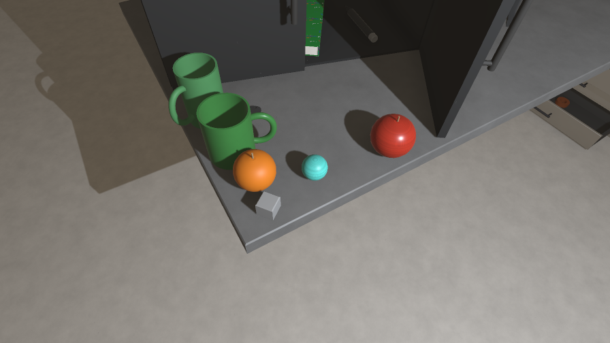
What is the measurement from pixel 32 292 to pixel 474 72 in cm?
149.4

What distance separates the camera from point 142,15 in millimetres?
806

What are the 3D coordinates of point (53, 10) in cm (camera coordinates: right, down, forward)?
(-161.4, -103.3, 227.6)

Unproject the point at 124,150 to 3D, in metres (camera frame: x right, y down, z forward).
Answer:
(-0.820, -0.097, 1.610)

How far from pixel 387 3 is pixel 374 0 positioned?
0.041 metres

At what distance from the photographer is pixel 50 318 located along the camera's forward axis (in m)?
1.178

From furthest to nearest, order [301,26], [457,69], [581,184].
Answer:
[581,184]
[301,26]
[457,69]

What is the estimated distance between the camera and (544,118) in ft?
5.808

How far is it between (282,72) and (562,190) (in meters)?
1.462

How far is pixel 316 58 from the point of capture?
0.721 meters

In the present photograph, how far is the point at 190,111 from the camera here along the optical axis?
0.580 m

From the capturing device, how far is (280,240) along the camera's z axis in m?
1.365

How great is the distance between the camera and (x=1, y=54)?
6.558 feet

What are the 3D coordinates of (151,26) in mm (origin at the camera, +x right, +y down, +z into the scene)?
(-239, -227, 553)

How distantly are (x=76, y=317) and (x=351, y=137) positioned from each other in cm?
115.6

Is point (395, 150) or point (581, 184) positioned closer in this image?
point (395, 150)

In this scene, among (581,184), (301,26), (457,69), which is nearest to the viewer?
(457,69)

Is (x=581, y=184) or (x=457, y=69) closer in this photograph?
(x=457, y=69)

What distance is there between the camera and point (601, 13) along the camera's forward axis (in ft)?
2.828

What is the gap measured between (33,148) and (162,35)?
144.2 cm

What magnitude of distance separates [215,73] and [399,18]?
477 mm

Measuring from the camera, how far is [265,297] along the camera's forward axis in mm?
1237
